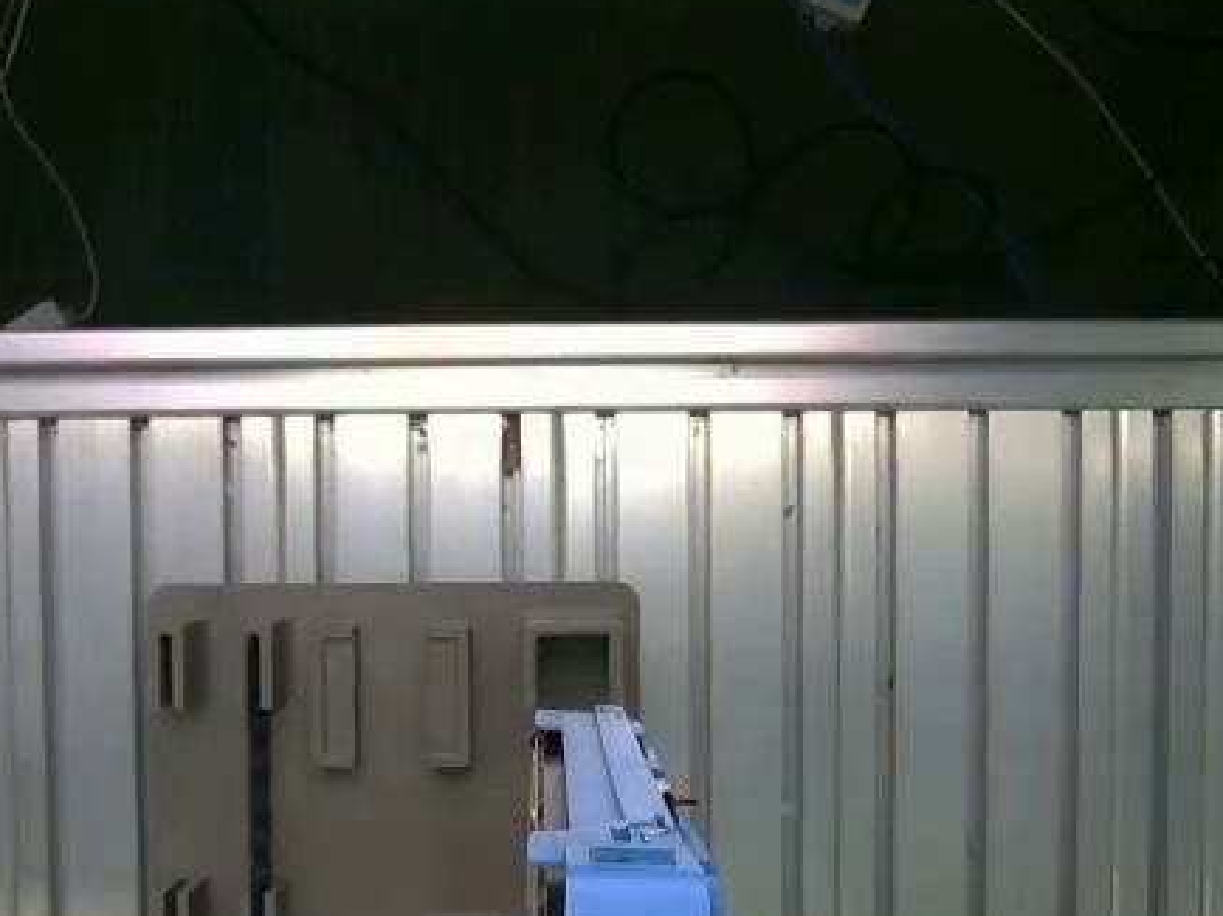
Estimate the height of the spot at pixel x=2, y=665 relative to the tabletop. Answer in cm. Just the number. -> 0.0
